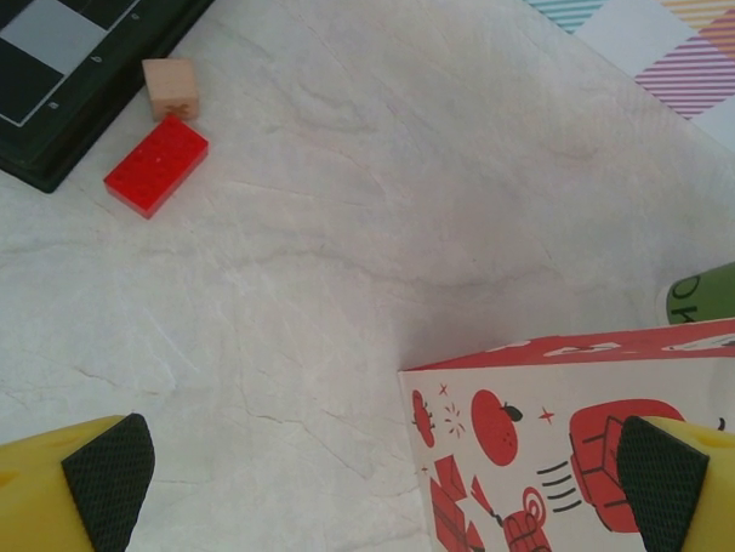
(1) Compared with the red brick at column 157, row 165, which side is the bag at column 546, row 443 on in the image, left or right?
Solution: Right
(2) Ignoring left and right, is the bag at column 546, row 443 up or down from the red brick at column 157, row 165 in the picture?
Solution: Down
